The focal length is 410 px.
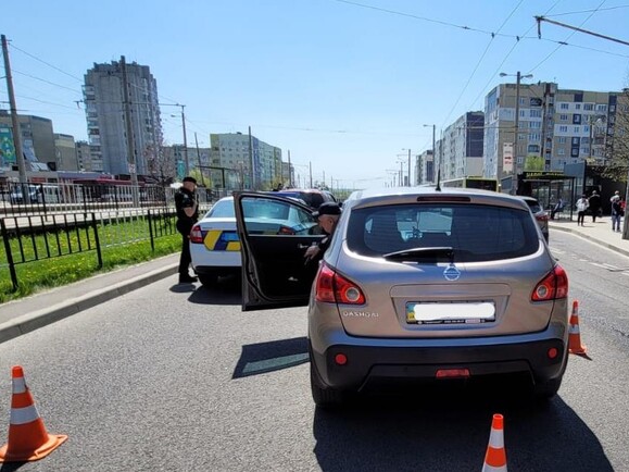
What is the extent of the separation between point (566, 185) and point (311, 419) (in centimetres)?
3133

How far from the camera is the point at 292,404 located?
3.12 metres

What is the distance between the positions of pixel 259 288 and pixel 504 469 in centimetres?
287

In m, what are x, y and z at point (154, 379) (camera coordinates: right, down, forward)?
(-1.42, 1.27, 3.63)

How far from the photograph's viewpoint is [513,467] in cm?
233

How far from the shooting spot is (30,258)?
28.8 feet

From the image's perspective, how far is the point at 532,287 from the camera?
2466 millimetres

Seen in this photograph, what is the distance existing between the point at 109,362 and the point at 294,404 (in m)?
2.07

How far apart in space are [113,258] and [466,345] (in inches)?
335

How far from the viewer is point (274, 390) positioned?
3345 mm

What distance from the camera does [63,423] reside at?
2921 millimetres

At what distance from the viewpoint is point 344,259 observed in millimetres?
2545

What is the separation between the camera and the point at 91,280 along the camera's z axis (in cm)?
741

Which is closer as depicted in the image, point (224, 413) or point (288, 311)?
point (224, 413)

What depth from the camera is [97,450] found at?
260cm

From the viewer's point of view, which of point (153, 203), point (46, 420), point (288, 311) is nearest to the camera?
point (46, 420)

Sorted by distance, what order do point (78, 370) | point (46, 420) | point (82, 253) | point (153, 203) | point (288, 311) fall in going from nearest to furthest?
point (46, 420)
point (78, 370)
point (288, 311)
point (82, 253)
point (153, 203)

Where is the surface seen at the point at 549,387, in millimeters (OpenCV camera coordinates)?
(1583, 1022, 2729)

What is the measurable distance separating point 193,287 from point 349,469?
5486 millimetres

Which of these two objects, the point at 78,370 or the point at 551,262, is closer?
the point at 551,262

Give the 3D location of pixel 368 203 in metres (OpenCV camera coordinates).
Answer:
(0.37, -0.22, 2.79)

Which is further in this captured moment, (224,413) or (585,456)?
(224,413)

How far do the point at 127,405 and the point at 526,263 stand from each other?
10.0ft
